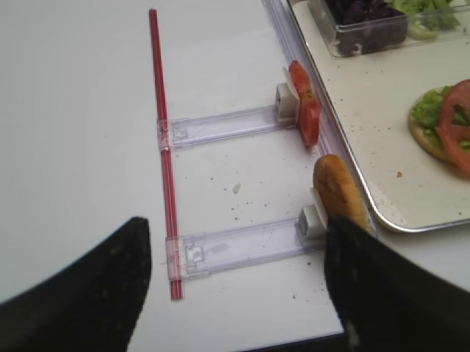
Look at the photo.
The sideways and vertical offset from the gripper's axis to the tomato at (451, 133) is 20.6 cm right and 3.4 cm down.
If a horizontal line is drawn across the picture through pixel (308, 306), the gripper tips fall above it.
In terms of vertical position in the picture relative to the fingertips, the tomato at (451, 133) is further up.
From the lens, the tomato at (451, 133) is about 34.5 cm away.
